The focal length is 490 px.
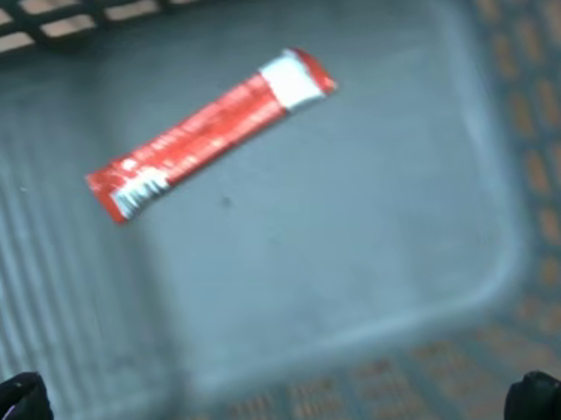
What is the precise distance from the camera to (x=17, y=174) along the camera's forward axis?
29.4cm

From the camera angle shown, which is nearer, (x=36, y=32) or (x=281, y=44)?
(x=36, y=32)

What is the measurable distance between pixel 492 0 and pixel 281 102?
5.19 inches

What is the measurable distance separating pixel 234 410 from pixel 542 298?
191 millimetres

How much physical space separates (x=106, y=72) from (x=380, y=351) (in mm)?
235

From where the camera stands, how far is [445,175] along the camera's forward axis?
0.301 metres

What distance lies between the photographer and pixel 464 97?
0.990 feet

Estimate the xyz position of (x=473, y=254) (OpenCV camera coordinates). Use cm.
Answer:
(12.0, 2.8, 29.9)

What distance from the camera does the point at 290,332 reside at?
29.5 centimetres

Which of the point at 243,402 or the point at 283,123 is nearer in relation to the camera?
the point at 243,402

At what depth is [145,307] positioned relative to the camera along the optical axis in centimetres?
29.2

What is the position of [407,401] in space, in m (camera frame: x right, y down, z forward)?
(0.065, 0.098, 0.242)

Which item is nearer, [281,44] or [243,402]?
[243,402]

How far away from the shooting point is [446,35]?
0.300m

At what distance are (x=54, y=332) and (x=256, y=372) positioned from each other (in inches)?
4.88

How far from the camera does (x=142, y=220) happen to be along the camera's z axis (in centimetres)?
29.5

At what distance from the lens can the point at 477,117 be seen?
0.301 m

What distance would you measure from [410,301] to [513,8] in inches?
6.87

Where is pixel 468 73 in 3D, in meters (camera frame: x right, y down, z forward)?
(0.116, -0.084, 0.300)

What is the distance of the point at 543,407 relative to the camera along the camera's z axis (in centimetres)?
8.6

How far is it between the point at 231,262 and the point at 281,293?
3.6cm
